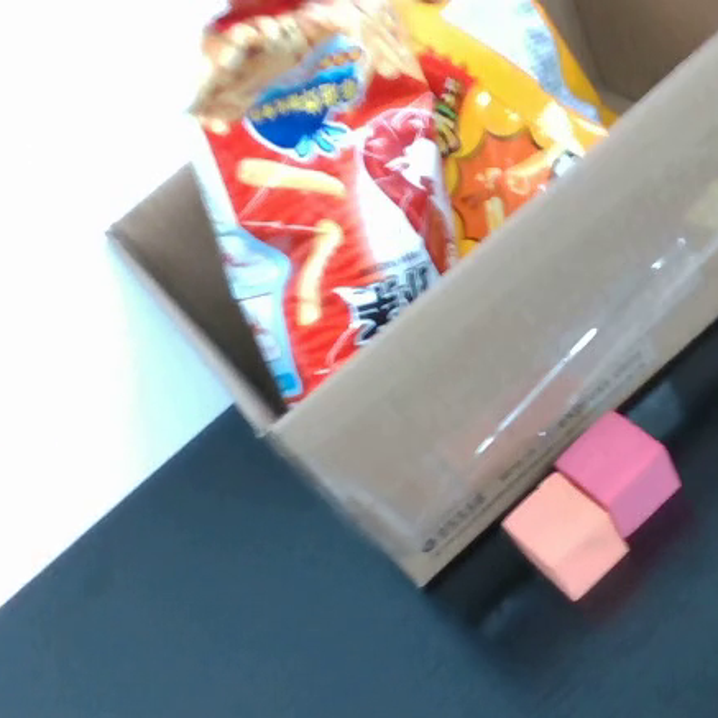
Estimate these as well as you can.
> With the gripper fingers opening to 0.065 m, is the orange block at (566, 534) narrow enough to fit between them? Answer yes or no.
Yes.
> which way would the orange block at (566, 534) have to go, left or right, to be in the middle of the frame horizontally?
Left.
